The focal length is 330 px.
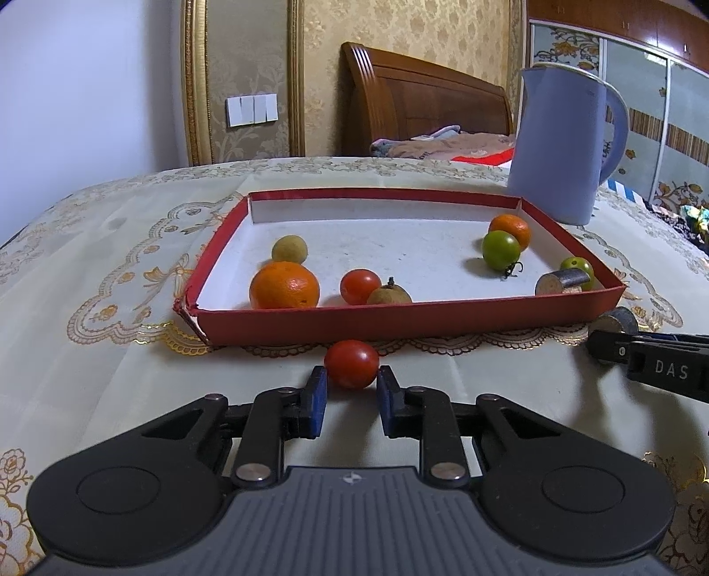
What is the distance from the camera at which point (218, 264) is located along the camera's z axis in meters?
0.24

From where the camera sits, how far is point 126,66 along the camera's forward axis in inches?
22.67

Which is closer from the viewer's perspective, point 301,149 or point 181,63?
point 181,63

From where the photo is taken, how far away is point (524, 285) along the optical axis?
255mm

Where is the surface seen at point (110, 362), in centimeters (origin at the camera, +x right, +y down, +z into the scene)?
(-15.8, 4.5, 17.3)

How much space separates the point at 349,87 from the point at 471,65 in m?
1.20

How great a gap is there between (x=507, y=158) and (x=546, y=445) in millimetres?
1597

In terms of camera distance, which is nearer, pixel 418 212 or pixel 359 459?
pixel 359 459

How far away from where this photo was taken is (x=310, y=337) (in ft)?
0.62

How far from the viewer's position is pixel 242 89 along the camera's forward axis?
0.80 m

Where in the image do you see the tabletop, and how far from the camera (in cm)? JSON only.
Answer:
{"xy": [111, 355], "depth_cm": 17.8}

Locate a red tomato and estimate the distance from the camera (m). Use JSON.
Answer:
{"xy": [351, 363], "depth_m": 0.152}

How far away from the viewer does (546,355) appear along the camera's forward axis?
191 millimetres

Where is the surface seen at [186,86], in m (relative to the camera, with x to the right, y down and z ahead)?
(-0.433, -0.550, 0.669)

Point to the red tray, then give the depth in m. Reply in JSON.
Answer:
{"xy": [399, 317], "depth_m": 0.184}

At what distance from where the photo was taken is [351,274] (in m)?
0.22

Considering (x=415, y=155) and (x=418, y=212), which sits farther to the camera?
(x=415, y=155)

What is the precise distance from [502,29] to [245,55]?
2.36 m

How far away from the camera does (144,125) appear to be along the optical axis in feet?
2.32

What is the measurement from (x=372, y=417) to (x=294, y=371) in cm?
5.1
